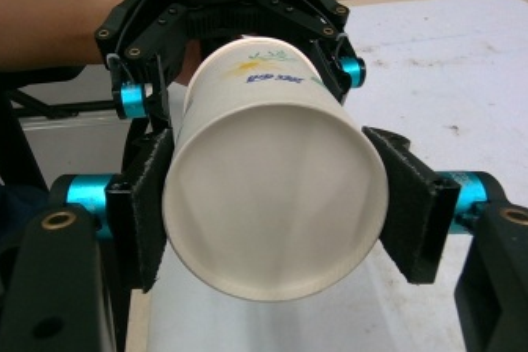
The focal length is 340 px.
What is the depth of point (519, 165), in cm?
26.0
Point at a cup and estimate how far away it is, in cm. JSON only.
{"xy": [272, 165], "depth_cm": 7.9}
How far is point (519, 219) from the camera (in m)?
0.066
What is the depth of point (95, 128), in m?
1.423
